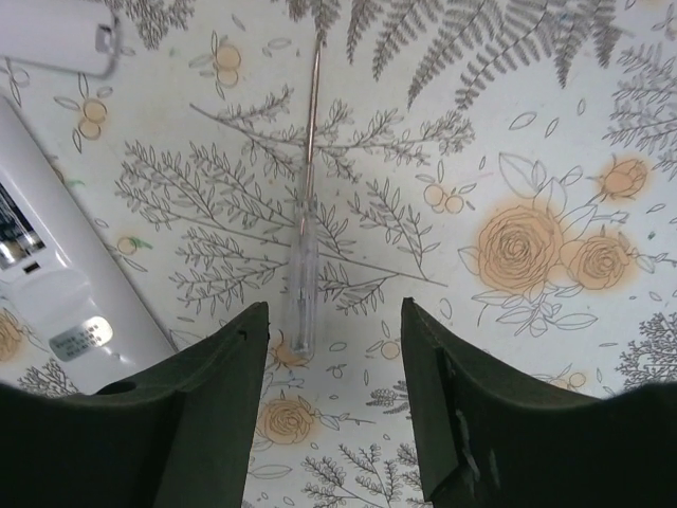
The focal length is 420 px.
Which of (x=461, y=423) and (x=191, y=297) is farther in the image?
(x=191, y=297)

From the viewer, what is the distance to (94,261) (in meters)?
0.174

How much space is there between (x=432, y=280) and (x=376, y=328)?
1.38 inches

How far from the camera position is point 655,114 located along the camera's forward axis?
18.1cm

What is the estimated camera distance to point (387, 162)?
0.599 feet

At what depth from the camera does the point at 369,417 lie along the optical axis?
0.211m

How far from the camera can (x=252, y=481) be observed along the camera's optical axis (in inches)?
8.55

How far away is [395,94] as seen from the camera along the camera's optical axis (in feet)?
0.578

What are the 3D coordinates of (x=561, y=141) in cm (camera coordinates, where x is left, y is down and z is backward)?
(-9.9, -5.2, -18.3)

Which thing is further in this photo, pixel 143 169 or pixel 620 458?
pixel 143 169

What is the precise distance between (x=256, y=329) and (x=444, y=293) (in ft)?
0.342

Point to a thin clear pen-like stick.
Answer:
(304, 265)

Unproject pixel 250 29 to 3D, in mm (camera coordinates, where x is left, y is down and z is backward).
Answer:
(36, -94, -168)

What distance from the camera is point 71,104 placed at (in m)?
0.173

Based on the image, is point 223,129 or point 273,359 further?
point 273,359

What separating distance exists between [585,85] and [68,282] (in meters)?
0.234

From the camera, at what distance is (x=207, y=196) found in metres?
0.183

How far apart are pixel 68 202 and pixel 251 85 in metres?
0.092
